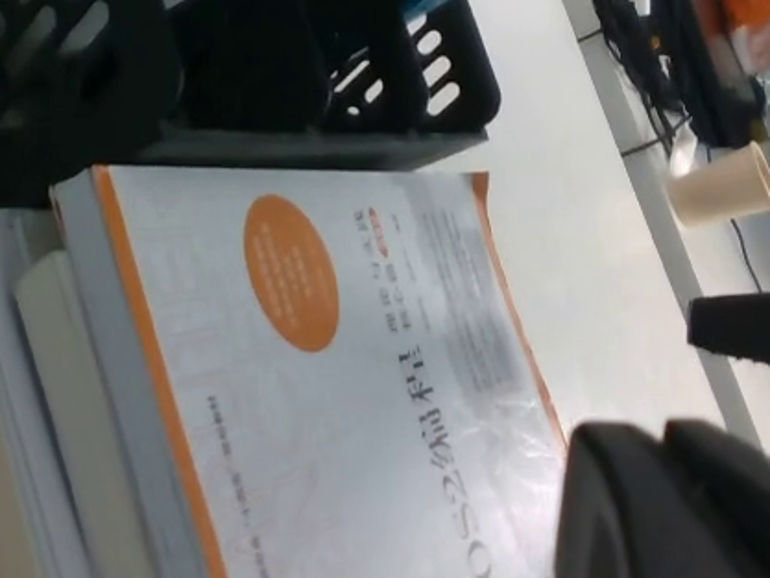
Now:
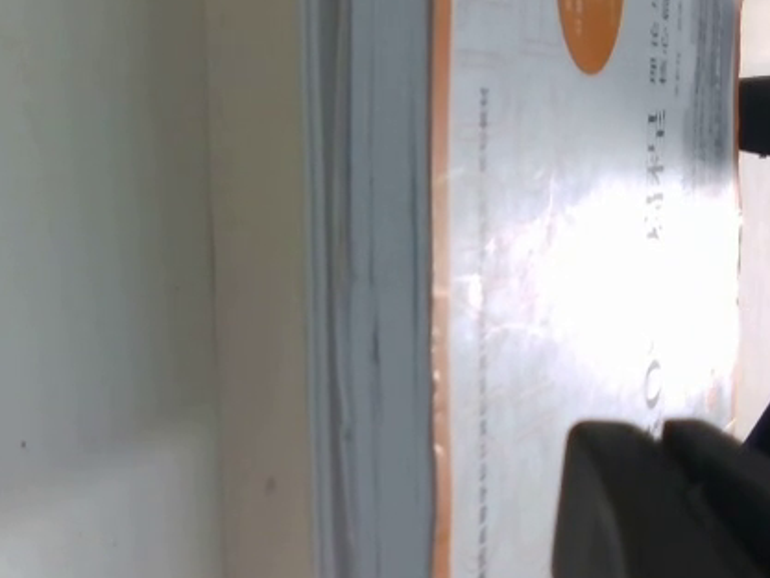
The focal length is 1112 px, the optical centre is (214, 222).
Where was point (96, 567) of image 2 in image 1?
out of view
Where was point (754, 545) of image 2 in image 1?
on the gripper
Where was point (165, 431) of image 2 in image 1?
out of view
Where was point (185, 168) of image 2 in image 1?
out of view
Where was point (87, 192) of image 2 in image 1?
out of view
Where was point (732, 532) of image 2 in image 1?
on the gripper
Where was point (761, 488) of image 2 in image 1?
on the gripper
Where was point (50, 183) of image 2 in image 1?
out of view
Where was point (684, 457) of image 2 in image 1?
on the gripper
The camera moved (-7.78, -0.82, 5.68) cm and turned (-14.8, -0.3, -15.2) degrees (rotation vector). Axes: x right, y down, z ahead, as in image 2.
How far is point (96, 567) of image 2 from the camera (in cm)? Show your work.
Match in image 1: out of view, so can't triangulate
Estimated depth ~ 25.6 cm
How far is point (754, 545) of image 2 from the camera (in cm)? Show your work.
Match in image 1: it moves with the camera, so can't triangulate
Estimated depth ~ 8.9 cm
